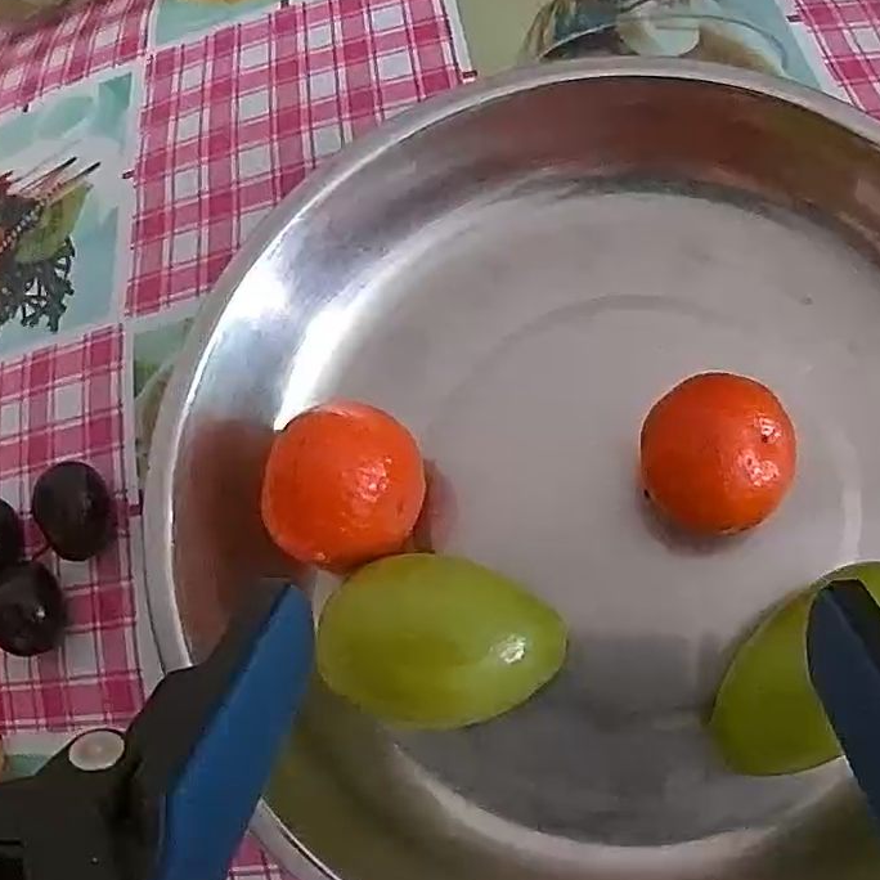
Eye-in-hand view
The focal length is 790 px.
1. Looking at the orange at column 719, row 436, how wide is it in millimetres?
35
2. Depth-wise, which is further back, the orange at column 719, row 436 or the silver plate?
silver plate
3. If I drew a straight line from the orange at column 719, row 436 to the silver plate at column 533, row 251, how long would it be in millimetres?
82
